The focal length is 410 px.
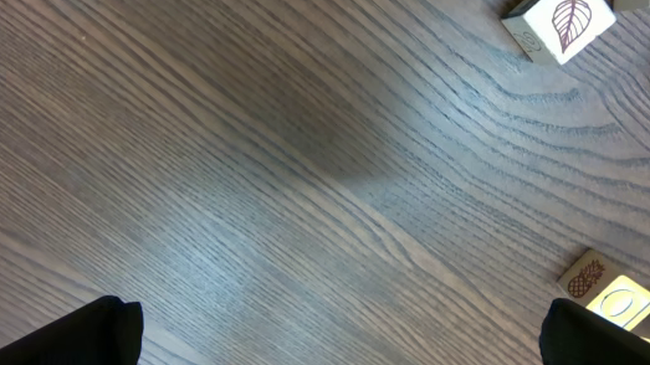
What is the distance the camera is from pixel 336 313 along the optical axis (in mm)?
267

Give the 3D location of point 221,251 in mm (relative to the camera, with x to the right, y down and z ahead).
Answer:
(-66, 44, 258)

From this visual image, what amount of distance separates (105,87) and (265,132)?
9.5cm

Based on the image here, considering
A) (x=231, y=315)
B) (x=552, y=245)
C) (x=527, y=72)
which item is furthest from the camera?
(x=231, y=315)

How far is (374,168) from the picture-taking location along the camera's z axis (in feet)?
0.771

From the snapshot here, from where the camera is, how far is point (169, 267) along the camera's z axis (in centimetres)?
26.4

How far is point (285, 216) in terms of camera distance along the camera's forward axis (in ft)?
0.813

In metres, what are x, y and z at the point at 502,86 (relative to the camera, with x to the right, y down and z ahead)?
(0.096, -0.052, 0.217)

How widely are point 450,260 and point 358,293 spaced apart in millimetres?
62

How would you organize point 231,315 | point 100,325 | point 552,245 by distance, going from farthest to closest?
point 231,315 > point 552,245 > point 100,325

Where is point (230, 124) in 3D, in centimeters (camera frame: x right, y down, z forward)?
(-5.4, -3.3, 23.2)

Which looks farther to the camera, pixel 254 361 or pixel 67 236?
pixel 254 361

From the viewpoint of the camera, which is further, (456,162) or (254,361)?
(254,361)

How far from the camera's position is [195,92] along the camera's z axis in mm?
228

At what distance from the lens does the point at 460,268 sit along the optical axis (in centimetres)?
25.1

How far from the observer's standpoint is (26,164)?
0.248 m

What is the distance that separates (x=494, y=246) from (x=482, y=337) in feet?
0.218

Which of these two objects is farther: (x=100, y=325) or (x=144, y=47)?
(x=144, y=47)

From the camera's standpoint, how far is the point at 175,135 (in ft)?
0.775

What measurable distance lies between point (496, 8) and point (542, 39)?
37mm

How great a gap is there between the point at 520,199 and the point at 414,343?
4.62 inches

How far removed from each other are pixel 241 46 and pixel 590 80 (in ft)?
0.618

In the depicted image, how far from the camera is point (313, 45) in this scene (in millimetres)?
216
